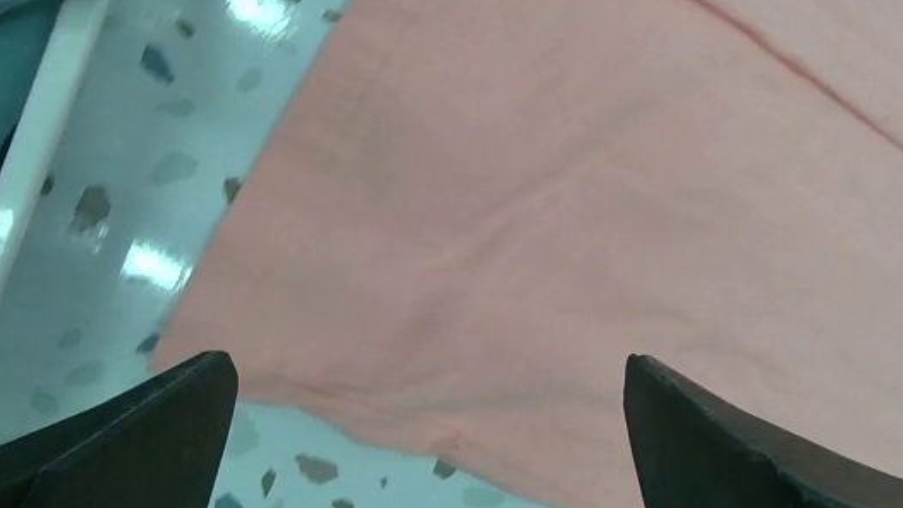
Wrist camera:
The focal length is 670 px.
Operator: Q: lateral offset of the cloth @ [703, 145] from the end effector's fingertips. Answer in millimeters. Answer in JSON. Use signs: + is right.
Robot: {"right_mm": 124}
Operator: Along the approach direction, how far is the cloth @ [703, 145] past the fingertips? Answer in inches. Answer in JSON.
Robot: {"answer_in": 6.8}
